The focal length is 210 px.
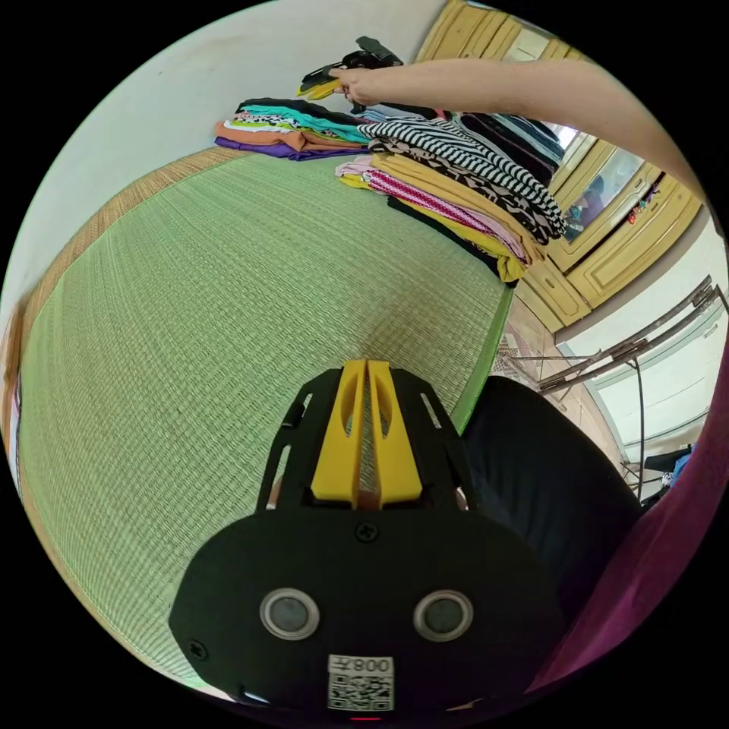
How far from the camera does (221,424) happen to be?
115 mm

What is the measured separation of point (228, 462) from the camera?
110mm

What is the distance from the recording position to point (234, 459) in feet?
0.364
